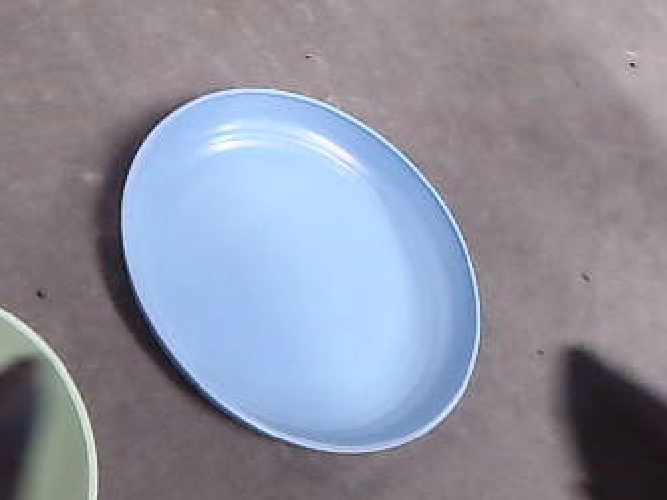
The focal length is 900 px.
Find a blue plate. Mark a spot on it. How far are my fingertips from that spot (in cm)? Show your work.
Where the fingertips would meet: at (312, 376), depth ≈ 12.3 cm
Blue plate: at (300, 268), depth ≈ 46.6 cm
Ahead = object depth - fingertip depth = 46.6 - 12.3 = 34.3 cm
Right of the fingertips ≈ -0.3 cm
Down from the fingertips ≈ 2.7 cm
Straight-line distance = sqrt(ahead^2 + right^2 + down^2) = sqrt(34.3^2 + (-0.3)^2 + 2.7^2) = 34.4 cm
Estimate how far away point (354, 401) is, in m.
0.432
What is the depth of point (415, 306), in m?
0.486
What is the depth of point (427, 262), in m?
0.503
